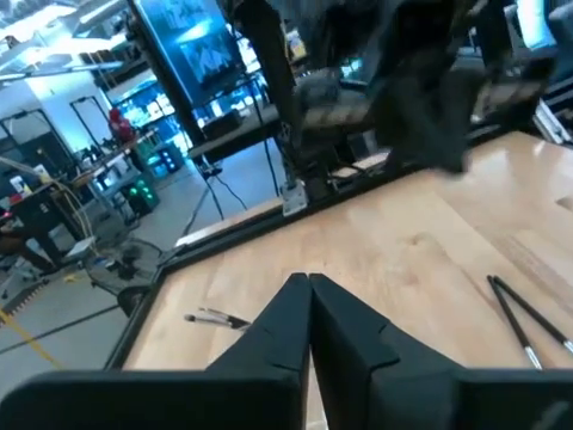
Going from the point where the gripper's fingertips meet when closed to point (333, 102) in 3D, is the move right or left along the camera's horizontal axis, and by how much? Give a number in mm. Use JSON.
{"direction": "right", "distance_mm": 30}

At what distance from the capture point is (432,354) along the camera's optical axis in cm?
6.2

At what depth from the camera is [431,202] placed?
617mm

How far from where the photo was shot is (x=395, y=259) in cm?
52.8

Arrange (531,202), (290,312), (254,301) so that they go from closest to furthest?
(290,312) < (531,202) < (254,301)

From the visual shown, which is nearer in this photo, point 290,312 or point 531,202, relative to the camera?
point 290,312

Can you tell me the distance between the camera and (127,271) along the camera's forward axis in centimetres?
258.1

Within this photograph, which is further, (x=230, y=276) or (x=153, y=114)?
(x=153, y=114)

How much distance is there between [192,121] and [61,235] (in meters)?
3.764

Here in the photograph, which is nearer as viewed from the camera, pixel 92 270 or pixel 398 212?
pixel 398 212

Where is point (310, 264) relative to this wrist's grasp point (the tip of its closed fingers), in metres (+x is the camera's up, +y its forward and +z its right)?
(-0.058, 0.501, 0.033)

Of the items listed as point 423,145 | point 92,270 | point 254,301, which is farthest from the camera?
point 92,270

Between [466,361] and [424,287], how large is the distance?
4.57 inches

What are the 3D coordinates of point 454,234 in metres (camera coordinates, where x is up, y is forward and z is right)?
(-0.026, 0.521, 0.221)

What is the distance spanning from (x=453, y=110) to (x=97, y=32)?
5717mm

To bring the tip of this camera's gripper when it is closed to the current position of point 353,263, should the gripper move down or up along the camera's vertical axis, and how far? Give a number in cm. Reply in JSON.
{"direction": "down", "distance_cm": 5.0}

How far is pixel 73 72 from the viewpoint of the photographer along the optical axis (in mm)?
4902

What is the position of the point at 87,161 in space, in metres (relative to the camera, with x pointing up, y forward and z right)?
(0.663, 4.683, -2.483)

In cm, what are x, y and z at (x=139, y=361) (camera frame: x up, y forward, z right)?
(-22.2, 57.2, -22.5)

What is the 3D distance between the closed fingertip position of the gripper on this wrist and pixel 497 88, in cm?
25.3

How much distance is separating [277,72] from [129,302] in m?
0.515

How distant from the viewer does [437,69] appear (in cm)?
27.8

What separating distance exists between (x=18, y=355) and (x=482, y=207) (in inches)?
133.44

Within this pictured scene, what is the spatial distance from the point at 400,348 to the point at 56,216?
15.781 ft

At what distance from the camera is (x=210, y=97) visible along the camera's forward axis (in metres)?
1.231

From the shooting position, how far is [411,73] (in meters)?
0.278

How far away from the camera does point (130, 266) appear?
2585 mm
